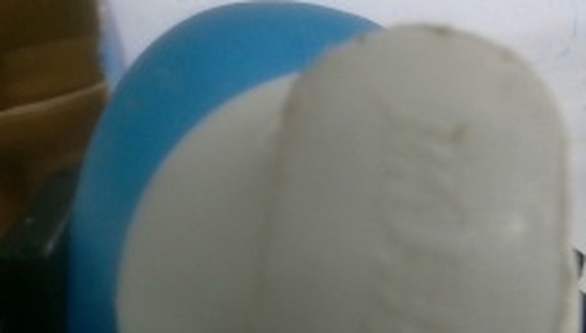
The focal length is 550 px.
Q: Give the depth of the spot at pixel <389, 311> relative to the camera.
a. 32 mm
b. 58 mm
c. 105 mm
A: b.
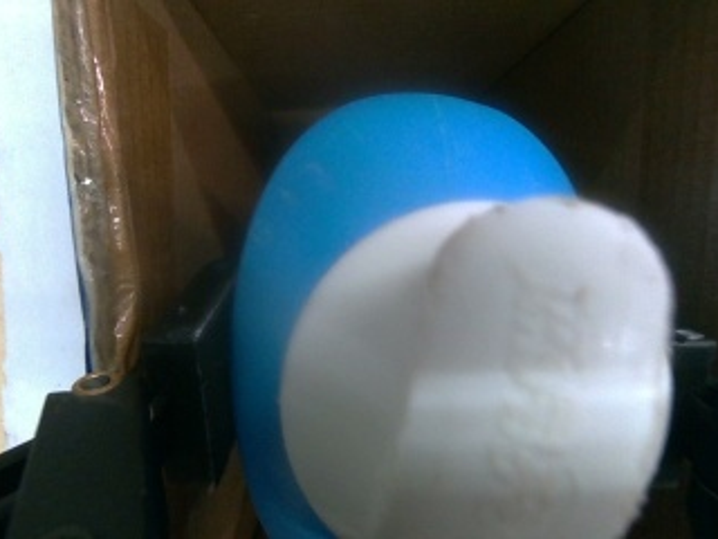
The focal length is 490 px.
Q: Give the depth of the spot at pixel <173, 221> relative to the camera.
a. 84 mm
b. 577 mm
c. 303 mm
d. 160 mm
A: a.
